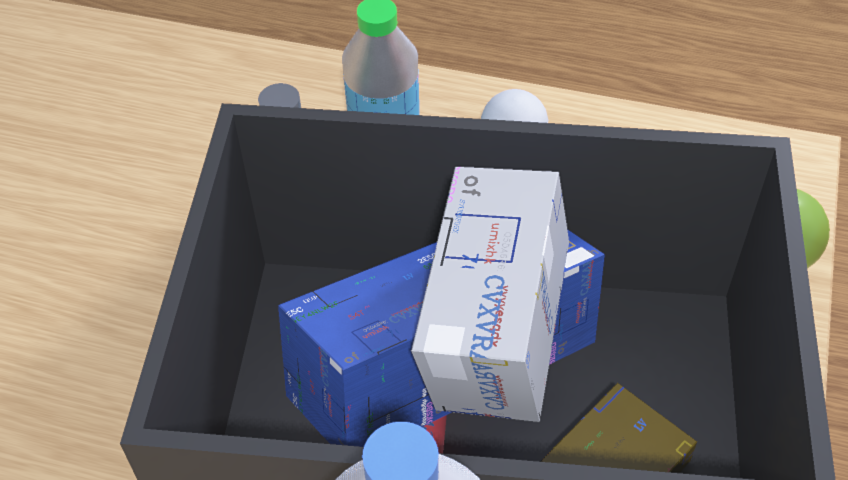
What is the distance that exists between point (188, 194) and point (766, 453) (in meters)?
0.506

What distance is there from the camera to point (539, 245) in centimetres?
64.0

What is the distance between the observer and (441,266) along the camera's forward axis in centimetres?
64.4

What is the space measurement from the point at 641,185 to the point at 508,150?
9.6cm

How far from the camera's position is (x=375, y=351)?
646mm

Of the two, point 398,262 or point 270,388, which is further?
point 270,388

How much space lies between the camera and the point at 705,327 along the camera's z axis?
0.848 metres

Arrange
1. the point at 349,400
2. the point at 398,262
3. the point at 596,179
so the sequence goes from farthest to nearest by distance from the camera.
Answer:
the point at 596,179
the point at 398,262
the point at 349,400

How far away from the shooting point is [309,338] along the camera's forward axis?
65.9cm

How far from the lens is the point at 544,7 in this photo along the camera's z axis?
209.1 centimetres

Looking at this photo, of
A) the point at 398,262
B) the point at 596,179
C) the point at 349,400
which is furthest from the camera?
the point at 596,179

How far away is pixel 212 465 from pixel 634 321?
366 millimetres

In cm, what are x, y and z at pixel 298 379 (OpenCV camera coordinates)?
(-7.7, 8.6, 69.6)

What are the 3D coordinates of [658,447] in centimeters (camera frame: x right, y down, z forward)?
(15.7, 13.9, 75.4)

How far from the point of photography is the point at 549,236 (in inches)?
25.62

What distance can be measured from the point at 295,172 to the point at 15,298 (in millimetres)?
258

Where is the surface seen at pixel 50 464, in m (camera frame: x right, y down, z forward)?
(-0.262, 0.157, 0.791)

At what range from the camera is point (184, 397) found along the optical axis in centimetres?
69.2

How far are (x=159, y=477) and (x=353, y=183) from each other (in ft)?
0.859

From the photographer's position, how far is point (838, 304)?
166.7cm

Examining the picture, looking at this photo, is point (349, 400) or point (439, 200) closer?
point (349, 400)

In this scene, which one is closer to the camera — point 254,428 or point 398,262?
point 398,262

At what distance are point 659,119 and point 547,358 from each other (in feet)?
1.256
